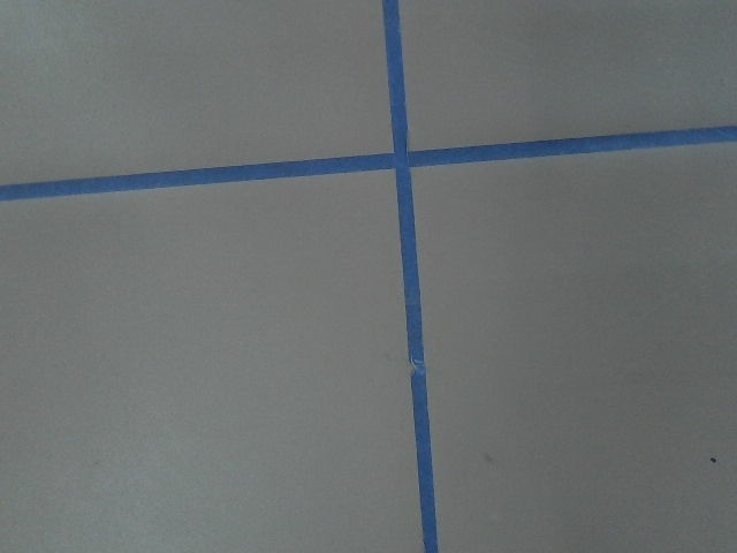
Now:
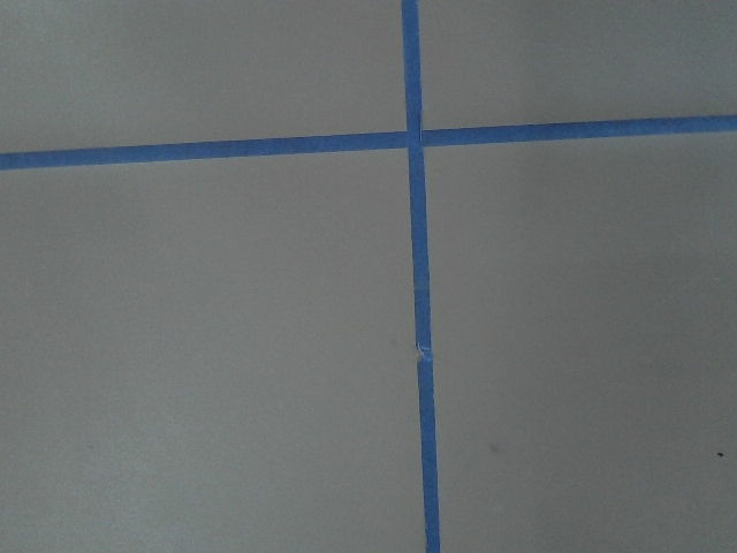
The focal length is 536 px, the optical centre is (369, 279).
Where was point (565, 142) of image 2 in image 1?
[548, 158]
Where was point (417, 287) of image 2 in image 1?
[408, 302]
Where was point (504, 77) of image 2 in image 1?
[487, 98]
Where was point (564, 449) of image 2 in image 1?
[557, 458]
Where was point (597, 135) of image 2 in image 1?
[579, 151]
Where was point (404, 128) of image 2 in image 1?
[391, 150]
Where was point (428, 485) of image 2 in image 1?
[425, 495]
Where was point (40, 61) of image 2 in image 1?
[43, 96]
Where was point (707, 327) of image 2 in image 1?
[694, 335]
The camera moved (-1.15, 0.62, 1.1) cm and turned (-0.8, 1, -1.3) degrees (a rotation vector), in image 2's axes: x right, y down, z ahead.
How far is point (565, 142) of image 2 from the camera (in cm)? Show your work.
Match in image 1: (548, 158)
Lens distortion: small
Corrected for the turn = (548, 158) rotated by (0.8, -1, 1.3) degrees = (541, 155)
Disparity in x = 541 - 565 = -24 px
Pixels from centre = 541 - 369 = 172 px
Depth = (focal length * move right - pixels from centre * move ahead) / disparity = (536 * (-1.15) - 172 * 1.1) / (-24) = (-616.4 - 189.2) / (-24) = -805.6 / (-24) = 33.6 cm
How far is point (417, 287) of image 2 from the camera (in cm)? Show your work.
Match in image 1: (408, 302)
Lens distortion: small
Corrected for the turn = (408, 302) rotated by (0.8, -1, 1.3) degrees = (398, 295)
Disparity in x = 398 - 417 = -19 px
Pixels from centre = 398 - 369 = 29 px
Depth = (focal length * move right - pixels from centre * move ahead) / disparity = (536 * (-1.15) - 29 * 1.1) / (-19) = (-616.4 - 31.9) / (-19) = -648.3 / (-19) = 34.1 cm
